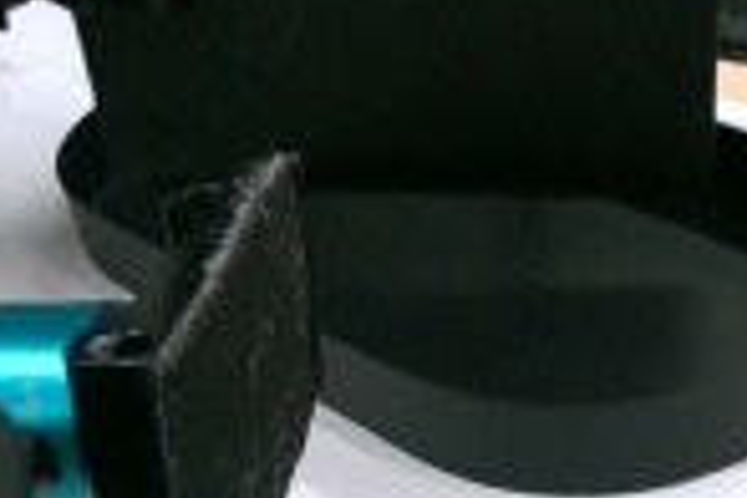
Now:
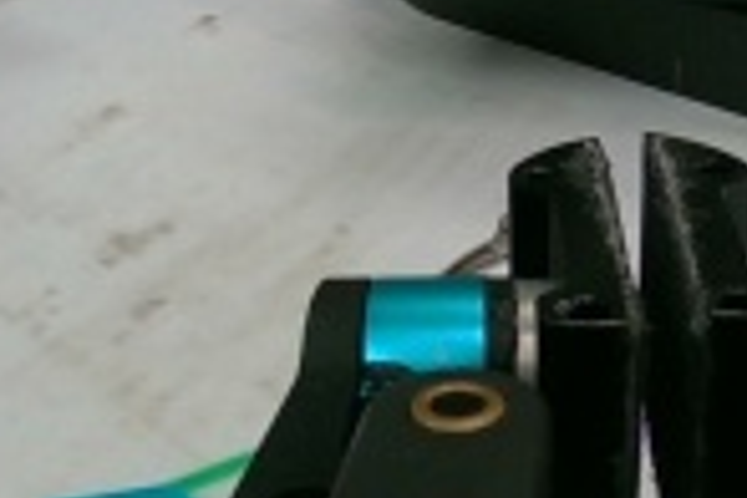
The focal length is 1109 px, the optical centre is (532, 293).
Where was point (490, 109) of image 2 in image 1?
hidden
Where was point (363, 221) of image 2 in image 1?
out of view
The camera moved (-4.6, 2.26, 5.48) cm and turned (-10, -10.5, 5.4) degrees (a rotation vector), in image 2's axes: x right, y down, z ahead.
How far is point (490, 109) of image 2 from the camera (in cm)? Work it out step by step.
Same point in image 1: hidden, so can't triangulate
Depth by eye ~ 29.1 cm
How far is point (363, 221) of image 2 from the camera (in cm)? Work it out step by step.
Same point in image 1: out of view, so can't triangulate
Depth by eye ~ 27.1 cm
